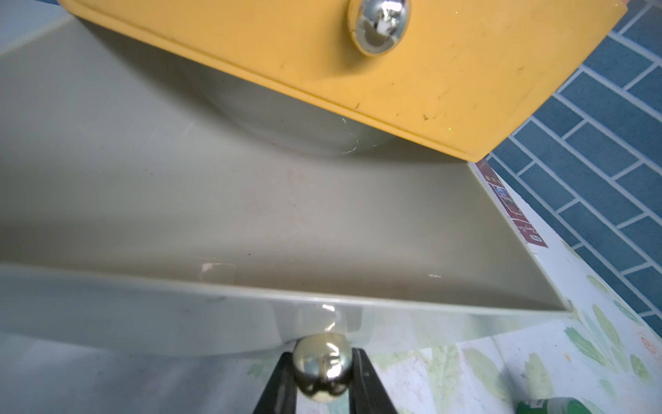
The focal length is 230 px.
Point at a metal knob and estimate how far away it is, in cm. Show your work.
Pixel: (378, 19)
Edge pixels: (348, 28), (405, 28)
Size in the image = 405 - 348 = 57 px
True size ≈ 2.0 cm
Distance from the camera = focal length · true size / size in the image = 230 · 2.0 / 57 = 8.1 cm
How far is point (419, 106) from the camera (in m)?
0.118
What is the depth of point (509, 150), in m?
0.487
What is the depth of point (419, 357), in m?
0.167
